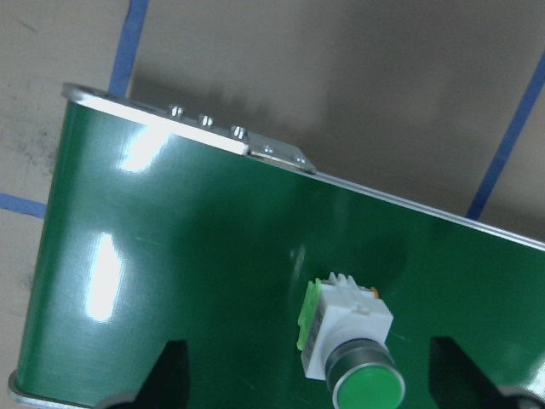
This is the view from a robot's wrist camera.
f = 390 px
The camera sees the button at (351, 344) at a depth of 17cm.
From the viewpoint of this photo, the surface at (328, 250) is 19cm away.
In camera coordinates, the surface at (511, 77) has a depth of 25cm.
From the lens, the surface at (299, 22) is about 23cm away.
